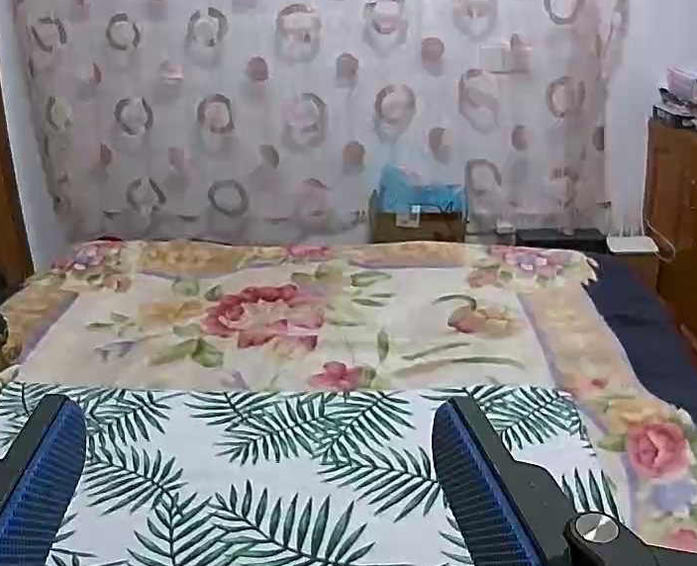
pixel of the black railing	not in frame
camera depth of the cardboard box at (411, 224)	1.89 m
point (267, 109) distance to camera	2.02 m
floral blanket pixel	(292, 317)
